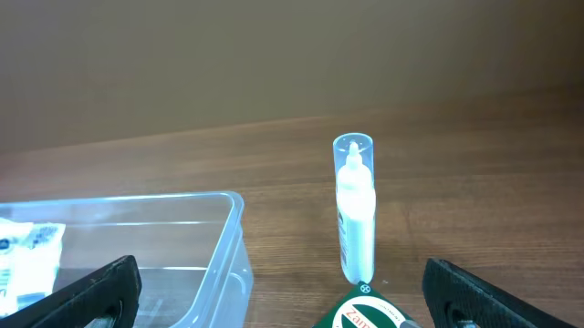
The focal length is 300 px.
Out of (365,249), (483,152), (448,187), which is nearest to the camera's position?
(365,249)

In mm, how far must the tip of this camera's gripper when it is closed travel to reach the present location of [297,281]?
210

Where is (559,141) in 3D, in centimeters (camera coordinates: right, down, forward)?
(37.0, -2.9, 40.0)

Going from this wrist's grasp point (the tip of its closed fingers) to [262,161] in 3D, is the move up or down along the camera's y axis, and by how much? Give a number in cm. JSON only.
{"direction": "up", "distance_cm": 3.7}

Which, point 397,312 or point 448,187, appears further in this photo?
point 448,187

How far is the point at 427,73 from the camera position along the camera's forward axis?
0.542 m

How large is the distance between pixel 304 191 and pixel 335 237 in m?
0.093

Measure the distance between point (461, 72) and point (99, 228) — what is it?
0.609 metres

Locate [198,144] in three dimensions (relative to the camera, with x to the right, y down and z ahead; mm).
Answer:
(-179, -37, 585)

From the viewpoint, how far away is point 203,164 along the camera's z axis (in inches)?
20.30

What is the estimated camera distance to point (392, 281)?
271 mm

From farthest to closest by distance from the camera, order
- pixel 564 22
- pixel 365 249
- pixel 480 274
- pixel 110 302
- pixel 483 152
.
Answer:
1. pixel 564 22
2. pixel 483 152
3. pixel 480 274
4. pixel 365 249
5. pixel 110 302

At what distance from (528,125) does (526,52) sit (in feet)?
0.512

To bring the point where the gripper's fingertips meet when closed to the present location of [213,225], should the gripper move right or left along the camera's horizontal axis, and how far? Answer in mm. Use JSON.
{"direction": "left", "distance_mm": 74}

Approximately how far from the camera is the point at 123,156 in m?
0.601

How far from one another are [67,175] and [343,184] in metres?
0.590

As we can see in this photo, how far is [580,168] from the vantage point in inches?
13.89

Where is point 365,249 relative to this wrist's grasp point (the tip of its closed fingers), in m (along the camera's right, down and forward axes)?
(0.062, 0.036, 0.146)

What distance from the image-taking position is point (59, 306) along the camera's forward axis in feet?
0.202

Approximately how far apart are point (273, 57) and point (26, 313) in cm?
54.1

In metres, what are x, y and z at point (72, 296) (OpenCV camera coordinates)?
(-0.049, 0.030, 0.066)

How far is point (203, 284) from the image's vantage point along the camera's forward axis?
0.180m

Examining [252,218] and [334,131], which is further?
[334,131]

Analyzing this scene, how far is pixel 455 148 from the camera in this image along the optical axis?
1.410ft

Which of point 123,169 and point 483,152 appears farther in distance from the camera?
point 123,169

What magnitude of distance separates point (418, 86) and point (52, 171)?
74.4 cm

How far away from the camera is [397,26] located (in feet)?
1.653
